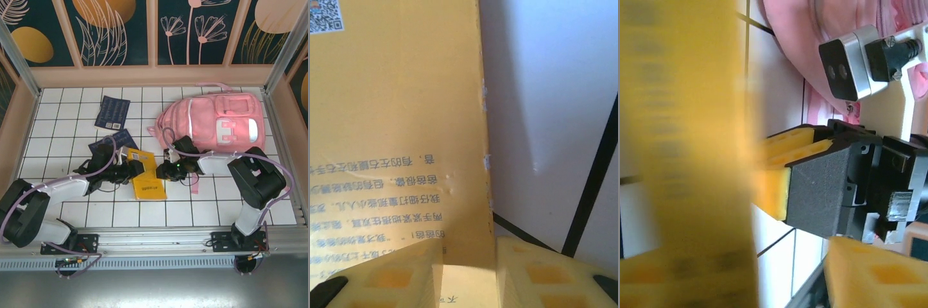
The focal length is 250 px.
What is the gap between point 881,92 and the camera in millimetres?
168

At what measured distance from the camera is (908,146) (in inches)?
5.60

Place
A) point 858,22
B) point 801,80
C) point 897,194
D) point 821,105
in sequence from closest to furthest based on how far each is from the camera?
point 897,194 < point 858,22 < point 801,80 < point 821,105

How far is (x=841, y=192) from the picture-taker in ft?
0.49

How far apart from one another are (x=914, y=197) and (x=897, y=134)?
0.136 feet

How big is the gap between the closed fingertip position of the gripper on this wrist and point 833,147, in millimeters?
77

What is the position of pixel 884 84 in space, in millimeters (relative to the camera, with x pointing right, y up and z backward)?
(67, 42, -156)

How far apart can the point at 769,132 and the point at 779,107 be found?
2.7cm

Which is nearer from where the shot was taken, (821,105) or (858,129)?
(858,129)

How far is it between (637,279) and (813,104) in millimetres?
260

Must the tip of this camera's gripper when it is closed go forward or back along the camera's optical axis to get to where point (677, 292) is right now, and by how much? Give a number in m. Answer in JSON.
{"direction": "back", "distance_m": 0.034}

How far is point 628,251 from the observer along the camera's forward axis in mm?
128

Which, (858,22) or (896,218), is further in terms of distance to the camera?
(858,22)

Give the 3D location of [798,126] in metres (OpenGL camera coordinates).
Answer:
(0.019, 0.022, -0.202)

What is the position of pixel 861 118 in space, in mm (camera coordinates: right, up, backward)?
(65, 27, -191)

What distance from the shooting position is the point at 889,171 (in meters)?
0.15

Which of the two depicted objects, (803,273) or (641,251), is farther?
(803,273)

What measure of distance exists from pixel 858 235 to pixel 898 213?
29 millimetres

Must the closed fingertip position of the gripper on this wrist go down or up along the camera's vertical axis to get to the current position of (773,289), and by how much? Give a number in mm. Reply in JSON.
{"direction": "down", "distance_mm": 112}

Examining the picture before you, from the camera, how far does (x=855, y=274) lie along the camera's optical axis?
0.07m

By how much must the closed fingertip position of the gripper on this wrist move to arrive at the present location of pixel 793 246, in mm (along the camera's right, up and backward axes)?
(25, -76, -209)

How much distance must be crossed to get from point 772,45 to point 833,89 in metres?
0.07

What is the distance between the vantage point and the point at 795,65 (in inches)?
9.30

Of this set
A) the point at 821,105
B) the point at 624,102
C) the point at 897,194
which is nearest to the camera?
the point at 624,102

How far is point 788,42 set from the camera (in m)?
0.21

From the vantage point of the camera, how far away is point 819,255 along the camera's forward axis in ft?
1.28

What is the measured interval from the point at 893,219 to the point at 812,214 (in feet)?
0.15
